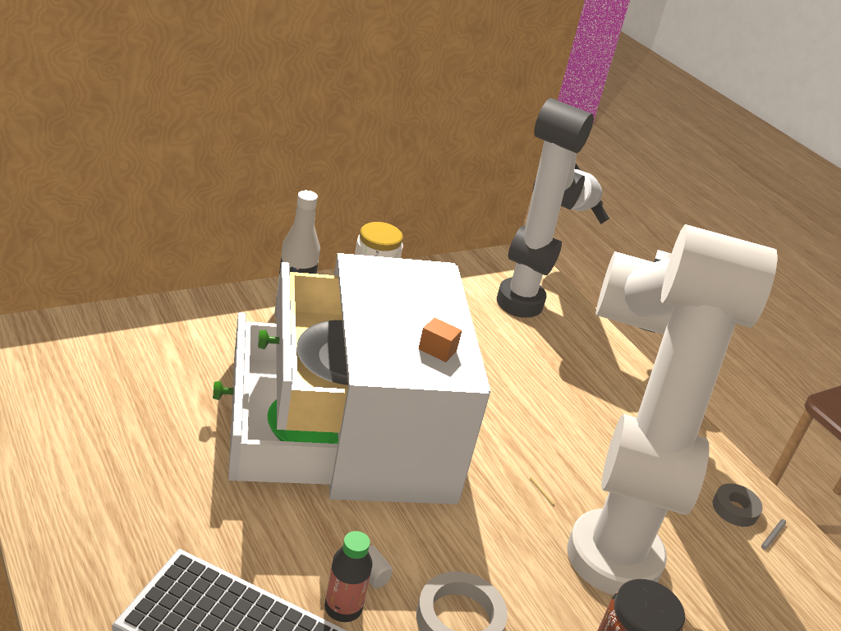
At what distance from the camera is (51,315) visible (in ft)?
5.139

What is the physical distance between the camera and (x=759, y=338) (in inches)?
141.20

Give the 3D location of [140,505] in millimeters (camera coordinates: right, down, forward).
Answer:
(-361, 245, 1291)

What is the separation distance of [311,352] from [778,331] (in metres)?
2.662

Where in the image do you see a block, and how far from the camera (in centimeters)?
(439, 339), 130.1 centimeters

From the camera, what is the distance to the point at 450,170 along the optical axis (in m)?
1.870

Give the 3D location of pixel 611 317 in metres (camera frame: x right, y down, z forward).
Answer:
(0.279, 0.003, 1.468)

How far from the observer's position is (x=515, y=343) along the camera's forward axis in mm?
1725

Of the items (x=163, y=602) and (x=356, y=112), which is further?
(x=356, y=112)

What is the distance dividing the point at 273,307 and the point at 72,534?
56.3 cm

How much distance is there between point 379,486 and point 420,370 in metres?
0.181

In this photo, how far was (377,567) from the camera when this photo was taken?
1234 millimetres

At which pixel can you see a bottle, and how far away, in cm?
(349, 578), 115.6 cm

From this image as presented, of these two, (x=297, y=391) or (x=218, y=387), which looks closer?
(x=297, y=391)

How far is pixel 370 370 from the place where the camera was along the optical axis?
1273mm

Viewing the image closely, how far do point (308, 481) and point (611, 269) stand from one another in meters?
0.524

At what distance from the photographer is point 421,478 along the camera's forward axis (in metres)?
1.354

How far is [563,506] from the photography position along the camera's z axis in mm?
1426

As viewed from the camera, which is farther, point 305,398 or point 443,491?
point 443,491
